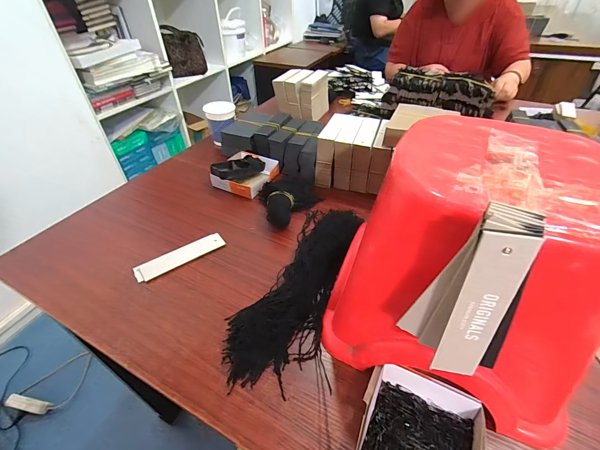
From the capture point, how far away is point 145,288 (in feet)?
1.397

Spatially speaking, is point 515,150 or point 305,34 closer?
point 515,150

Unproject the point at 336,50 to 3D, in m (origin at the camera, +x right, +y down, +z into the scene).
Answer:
(0.263, -1.252, 2.122)

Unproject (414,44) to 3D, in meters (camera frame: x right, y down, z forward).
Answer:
(0.486, -0.767, 1.259)

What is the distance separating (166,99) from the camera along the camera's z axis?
5.036 ft

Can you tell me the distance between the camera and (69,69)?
42.46 inches

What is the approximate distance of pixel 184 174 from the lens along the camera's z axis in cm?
70.6

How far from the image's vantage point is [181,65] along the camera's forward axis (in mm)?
1574

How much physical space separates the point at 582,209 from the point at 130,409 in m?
1.156

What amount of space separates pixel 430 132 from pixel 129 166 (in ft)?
5.069

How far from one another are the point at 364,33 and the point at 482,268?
2.385 meters

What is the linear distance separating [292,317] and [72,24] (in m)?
1.557

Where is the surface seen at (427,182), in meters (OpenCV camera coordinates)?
(0.100, -0.033, 0.232)

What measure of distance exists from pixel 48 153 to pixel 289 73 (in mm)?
1170

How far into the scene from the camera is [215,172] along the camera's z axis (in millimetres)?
574

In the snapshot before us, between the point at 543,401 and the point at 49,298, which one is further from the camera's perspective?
the point at 49,298

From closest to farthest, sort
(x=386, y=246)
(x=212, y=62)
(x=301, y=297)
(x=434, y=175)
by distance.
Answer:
(x=434, y=175)
(x=386, y=246)
(x=301, y=297)
(x=212, y=62)

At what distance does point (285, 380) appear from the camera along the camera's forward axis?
33.1cm

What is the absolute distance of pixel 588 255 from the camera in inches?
7.55

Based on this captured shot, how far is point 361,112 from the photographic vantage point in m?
0.815

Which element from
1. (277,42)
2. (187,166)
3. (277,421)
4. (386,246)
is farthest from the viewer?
(277,42)

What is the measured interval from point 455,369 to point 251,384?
0.694 ft

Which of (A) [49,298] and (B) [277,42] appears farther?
(B) [277,42]
